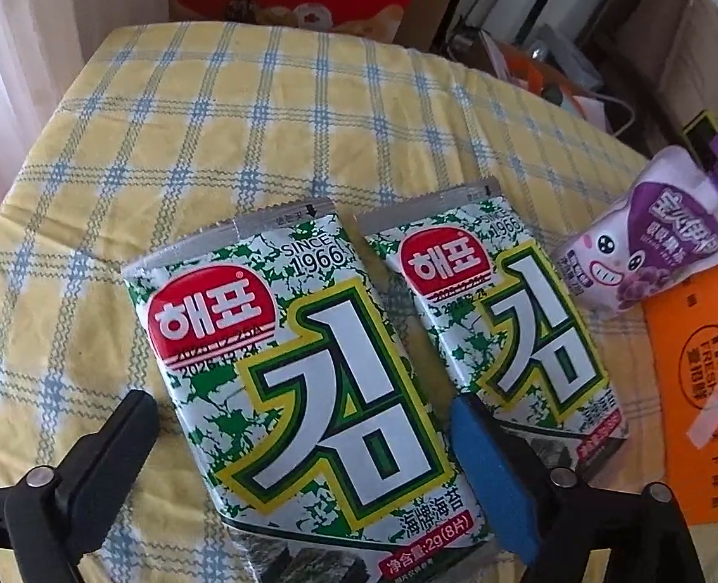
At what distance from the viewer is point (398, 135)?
183 mm

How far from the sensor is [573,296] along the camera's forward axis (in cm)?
17.1

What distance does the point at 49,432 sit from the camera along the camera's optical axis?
0.089 metres

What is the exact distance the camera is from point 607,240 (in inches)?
5.54

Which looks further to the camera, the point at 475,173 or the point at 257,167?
the point at 475,173

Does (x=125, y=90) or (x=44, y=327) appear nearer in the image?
(x=44, y=327)

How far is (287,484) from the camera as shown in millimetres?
96

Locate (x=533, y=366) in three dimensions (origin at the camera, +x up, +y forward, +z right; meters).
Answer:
(-0.028, 0.135, 0.066)

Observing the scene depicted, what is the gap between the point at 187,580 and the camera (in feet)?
0.280

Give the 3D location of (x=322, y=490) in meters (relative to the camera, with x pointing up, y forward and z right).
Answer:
(-0.055, 0.097, -0.008)

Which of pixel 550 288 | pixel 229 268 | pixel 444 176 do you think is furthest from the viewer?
pixel 444 176

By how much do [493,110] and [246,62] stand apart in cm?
15.2

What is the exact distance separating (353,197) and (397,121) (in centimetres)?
6.0

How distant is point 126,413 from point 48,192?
108 millimetres

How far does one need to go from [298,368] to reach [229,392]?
2.1 centimetres

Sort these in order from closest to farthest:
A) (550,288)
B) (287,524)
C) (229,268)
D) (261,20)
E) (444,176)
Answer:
(287,524) → (229,268) → (550,288) → (444,176) → (261,20)

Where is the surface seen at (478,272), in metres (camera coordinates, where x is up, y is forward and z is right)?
(0.007, 0.145, 0.046)

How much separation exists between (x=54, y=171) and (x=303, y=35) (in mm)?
164

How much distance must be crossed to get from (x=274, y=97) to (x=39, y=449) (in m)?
0.182

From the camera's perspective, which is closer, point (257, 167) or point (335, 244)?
point (335, 244)

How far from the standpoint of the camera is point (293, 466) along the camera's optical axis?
9.8 centimetres

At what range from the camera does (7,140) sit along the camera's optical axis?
16.6 centimetres

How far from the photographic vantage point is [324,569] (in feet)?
0.290
